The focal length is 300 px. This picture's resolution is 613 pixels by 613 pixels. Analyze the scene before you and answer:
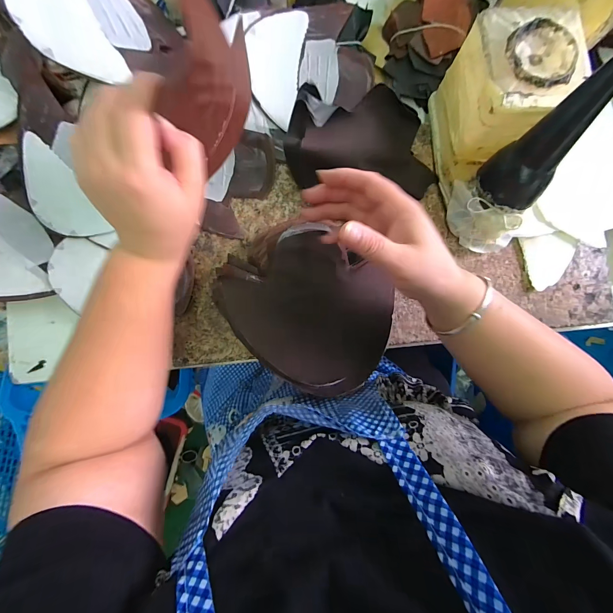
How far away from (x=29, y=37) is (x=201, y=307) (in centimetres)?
33.4

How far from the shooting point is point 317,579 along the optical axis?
0.173 m

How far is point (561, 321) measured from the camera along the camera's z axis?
1.326ft

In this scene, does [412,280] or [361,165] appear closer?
[412,280]

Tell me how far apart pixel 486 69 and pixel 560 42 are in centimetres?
7.6

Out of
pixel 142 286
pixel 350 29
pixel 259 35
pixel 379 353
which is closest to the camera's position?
pixel 142 286

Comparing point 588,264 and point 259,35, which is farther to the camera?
point 588,264

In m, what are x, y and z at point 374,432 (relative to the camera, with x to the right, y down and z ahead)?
(0.058, 0.108, 0.257)

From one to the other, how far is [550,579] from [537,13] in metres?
0.468

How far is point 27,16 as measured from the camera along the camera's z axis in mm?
312

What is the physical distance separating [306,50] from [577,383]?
0.494 meters

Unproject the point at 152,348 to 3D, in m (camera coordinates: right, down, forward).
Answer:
(-0.136, 0.037, 0.263)

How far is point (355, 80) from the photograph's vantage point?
1.337 feet

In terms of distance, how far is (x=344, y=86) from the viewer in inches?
16.07

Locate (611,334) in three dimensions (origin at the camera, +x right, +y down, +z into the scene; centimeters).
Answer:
(92.8, 8.5, 91.0)

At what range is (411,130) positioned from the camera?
362 millimetres

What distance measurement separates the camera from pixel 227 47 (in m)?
0.258

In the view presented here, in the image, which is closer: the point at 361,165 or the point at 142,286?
the point at 142,286

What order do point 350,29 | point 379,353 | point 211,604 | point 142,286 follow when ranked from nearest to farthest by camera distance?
point 211,604, point 142,286, point 379,353, point 350,29

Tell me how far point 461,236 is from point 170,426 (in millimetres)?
1045

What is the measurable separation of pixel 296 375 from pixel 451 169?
314mm

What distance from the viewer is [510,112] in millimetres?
291

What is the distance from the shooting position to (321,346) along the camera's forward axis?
0.327 m
